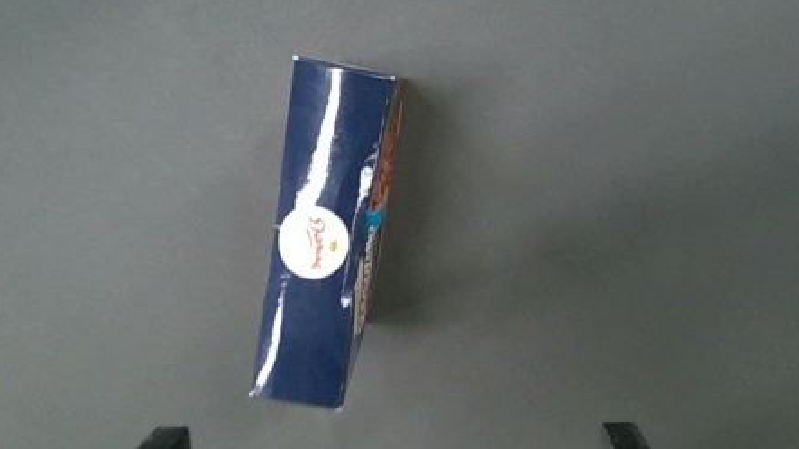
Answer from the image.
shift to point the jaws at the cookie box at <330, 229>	left by 1.3 inches, up by 0.8 inches
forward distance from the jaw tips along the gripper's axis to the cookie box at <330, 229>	5.0 inches
